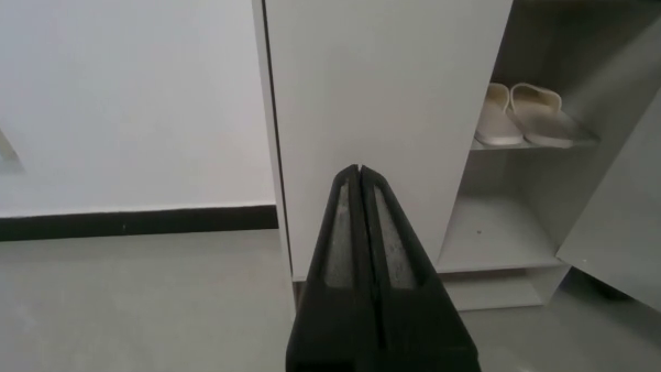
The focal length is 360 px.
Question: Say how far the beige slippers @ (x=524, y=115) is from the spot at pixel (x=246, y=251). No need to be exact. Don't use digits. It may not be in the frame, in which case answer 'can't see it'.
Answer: Four hundred seventy-two millimetres

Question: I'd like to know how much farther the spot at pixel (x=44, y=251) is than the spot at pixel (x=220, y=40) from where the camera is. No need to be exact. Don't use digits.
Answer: One hundred sixty millimetres

